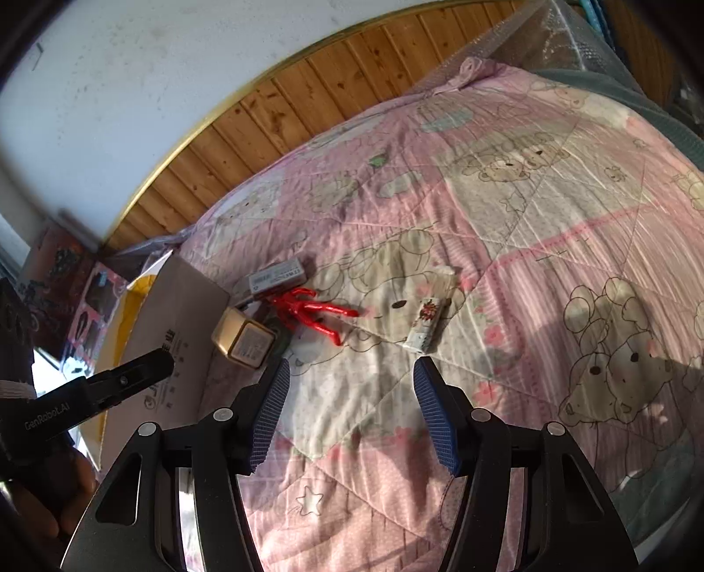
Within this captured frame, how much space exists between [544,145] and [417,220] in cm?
22.2

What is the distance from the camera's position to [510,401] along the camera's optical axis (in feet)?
0.495

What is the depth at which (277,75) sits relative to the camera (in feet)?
1.479

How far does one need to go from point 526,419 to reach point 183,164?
0.833m

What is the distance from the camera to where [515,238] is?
21.5cm

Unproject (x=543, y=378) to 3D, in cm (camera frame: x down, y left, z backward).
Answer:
(6.0, -13.6, -14.6)

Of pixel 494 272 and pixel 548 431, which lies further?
pixel 494 272

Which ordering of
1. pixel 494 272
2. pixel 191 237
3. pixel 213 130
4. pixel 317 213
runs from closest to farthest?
pixel 494 272 → pixel 317 213 → pixel 213 130 → pixel 191 237

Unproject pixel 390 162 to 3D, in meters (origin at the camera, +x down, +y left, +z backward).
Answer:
(-0.203, -0.067, -0.388)

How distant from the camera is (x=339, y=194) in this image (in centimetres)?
40.5

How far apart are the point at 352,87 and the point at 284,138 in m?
0.207

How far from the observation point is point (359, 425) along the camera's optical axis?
196 millimetres

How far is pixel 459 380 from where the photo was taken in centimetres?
17.9

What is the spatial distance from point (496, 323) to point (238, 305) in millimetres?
297

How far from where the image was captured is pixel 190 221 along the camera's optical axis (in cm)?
71.9

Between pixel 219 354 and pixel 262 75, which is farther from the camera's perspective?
pixel 262 75

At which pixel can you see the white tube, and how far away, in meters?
[427,323], 0.210 meters

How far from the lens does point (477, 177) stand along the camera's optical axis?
282 millimetres
